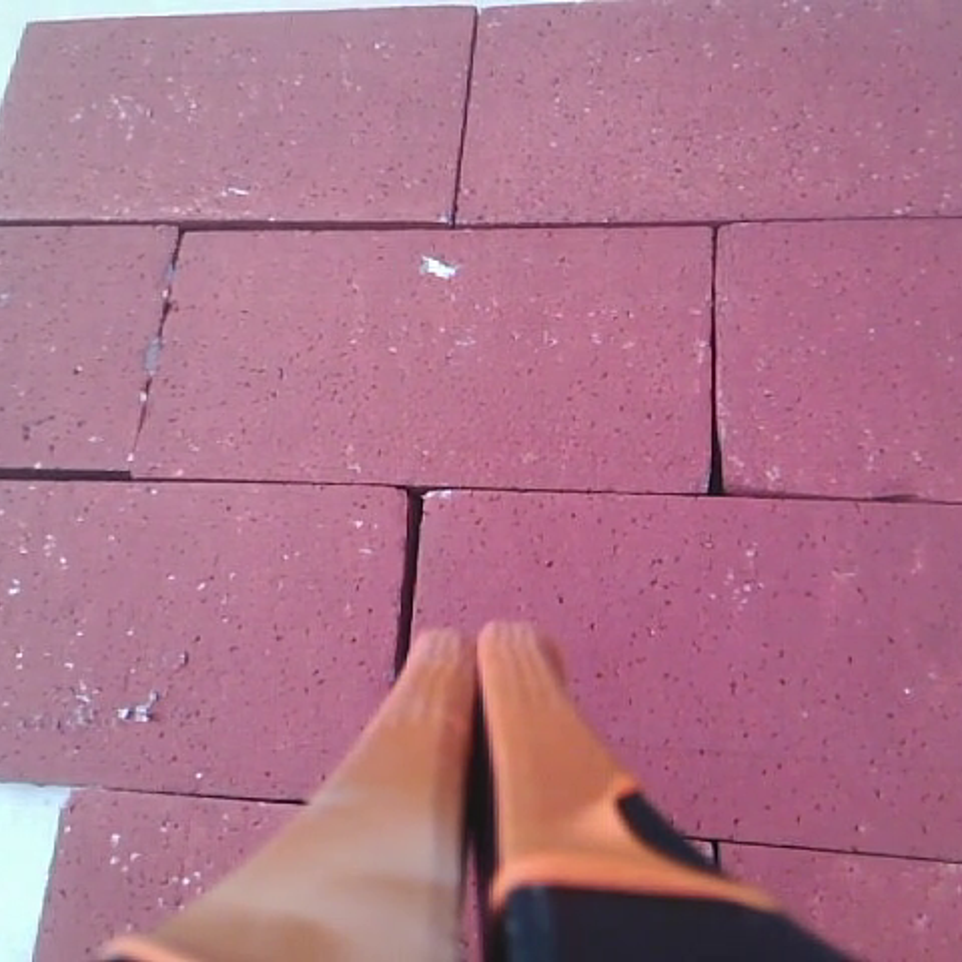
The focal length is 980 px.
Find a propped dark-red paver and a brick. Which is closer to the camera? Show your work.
Propped dark-red paver: pixel (117, 636), depth ≈ 39.5 cm
Brick: pixel (838, 676), depth ≈ 34.6 cm
Compare the depths: 34.6 < 39.5
Closer to the camera: brick
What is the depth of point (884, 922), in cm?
31.9
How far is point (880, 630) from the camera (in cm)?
34.9
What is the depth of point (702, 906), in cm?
6.5
